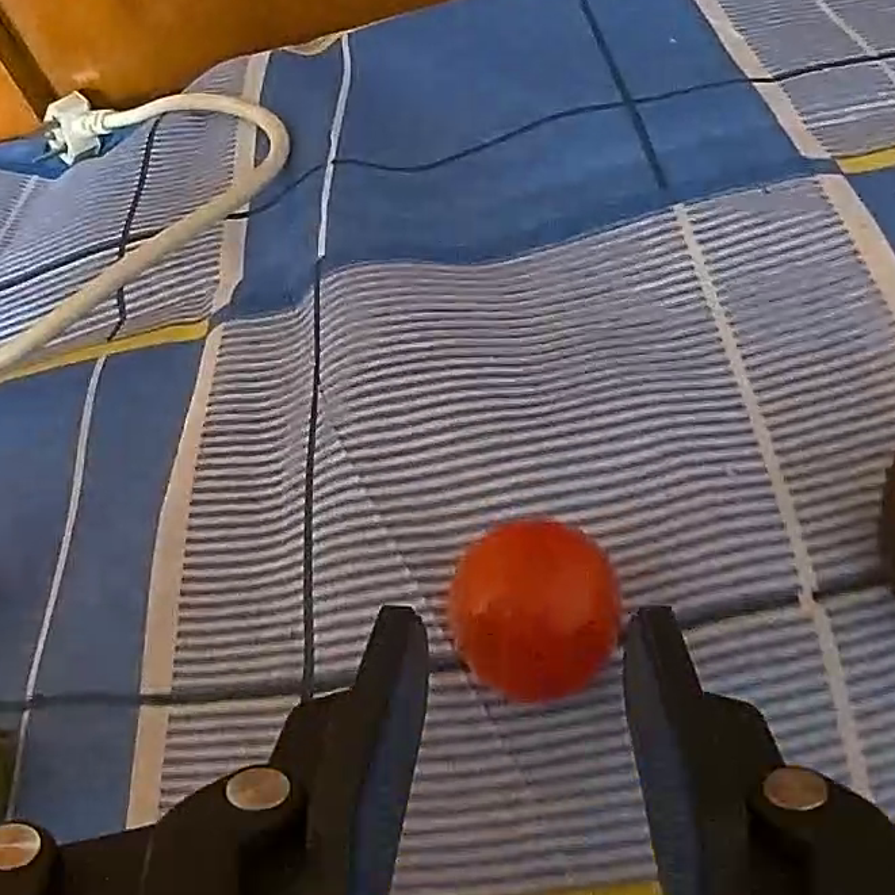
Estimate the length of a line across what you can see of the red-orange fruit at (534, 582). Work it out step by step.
True size ≈ 3.0 cm
Edge pixels: (534, 517), (534, 703)
Size in pixels = 703 − 517 = 186 px
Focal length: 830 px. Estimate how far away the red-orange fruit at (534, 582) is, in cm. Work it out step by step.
Distance = focal length × true size ÷ size in pixels = 830 × 3.0 ÷ 186 = 13.4 cm
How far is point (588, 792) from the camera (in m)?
0.124
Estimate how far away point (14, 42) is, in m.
0.312
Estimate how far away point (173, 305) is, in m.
0.231
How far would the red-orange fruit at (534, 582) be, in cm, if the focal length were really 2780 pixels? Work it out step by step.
Distance = focal length × true size ÷ size in pixels = 2780 × 3.0 ÷ 186 = 44.8 cm
